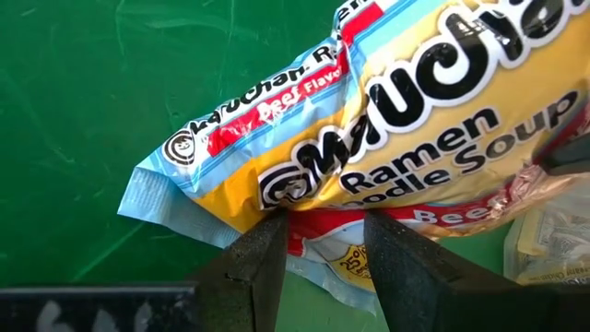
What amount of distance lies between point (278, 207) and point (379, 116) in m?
0.045

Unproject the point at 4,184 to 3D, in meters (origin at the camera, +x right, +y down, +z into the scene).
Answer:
(-0.080, 0.004, 0.080)

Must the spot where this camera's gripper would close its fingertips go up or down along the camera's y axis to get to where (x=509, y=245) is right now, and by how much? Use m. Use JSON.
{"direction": "down", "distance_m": 0.045}

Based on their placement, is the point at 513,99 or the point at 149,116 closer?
the point at 513,99

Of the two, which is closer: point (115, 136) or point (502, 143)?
point (502, 143)

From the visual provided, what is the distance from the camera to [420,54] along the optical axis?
6.7 centimetres

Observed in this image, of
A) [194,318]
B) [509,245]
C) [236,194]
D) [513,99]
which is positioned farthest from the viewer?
[509,245]

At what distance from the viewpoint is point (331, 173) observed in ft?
0.279

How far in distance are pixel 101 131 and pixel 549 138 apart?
0.415ft

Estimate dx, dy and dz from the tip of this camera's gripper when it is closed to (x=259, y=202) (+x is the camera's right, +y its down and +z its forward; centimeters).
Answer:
(-2.2, -0.9, -2.0)

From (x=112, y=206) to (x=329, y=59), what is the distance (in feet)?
0.265

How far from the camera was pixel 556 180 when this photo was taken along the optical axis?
0.086 metres

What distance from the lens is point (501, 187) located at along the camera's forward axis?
87mm

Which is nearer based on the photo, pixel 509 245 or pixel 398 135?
pixel 398 135

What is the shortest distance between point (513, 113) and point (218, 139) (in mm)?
75

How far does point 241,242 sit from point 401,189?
47 millimetres

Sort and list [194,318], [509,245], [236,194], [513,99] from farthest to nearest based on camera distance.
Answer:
[509,245] > [236,194] > [513,99] > [194,318]

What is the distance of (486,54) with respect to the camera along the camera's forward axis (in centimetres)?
6.2

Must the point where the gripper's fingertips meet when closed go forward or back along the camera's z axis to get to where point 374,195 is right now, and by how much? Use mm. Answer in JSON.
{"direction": "back", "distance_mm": 21}

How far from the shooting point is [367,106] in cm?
7.4

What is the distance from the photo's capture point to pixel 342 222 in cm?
10.1

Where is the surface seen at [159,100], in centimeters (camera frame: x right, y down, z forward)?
(-4.7, -2.3, 10.2)

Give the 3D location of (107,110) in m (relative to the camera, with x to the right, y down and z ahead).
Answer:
(-0.060, -0.018, 0.093)

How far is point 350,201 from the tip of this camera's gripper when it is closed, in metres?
0.022

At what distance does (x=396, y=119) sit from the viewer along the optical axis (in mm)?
72

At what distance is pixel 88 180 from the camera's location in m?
0.091
